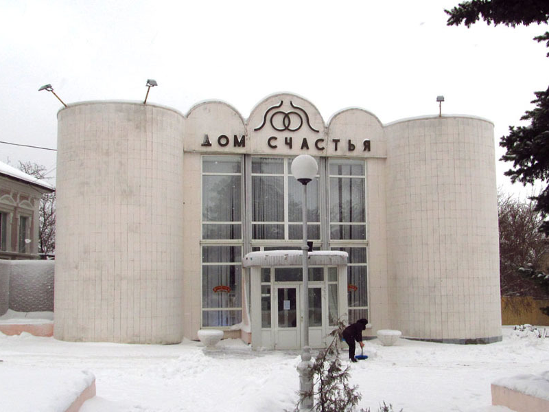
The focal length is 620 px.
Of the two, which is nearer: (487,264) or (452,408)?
(452,408)

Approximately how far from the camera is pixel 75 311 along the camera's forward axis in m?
19.7

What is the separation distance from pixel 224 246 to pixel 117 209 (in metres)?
4.01

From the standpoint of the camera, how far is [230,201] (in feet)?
73.0

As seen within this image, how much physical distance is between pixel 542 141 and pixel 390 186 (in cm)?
1477

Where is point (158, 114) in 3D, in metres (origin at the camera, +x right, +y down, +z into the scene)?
(-3.88, -3.06, 20.80)

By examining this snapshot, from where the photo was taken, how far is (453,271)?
21.5m

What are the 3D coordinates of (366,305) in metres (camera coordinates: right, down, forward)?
(3.34, 3.62, 22.62)

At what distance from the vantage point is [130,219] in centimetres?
2007

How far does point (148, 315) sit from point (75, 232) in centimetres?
357

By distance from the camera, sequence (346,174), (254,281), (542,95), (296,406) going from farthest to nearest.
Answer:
(346,174)
(254,281)
(296,406)
(542,95)

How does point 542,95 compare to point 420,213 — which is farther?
point 420,213

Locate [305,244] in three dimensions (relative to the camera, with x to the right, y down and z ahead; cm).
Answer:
(57, 70, 1138)

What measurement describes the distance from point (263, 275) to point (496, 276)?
862cm

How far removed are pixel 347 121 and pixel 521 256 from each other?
57.6ft

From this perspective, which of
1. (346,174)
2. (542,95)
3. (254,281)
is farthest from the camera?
(346,174)

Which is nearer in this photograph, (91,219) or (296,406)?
(296,406)

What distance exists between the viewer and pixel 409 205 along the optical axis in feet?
72.9

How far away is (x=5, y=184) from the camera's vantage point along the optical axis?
28.4 metres

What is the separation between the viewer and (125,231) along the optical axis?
20.0 metres

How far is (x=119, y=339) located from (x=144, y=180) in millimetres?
5108

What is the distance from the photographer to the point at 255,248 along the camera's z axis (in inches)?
871

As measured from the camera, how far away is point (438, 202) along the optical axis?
21835mm
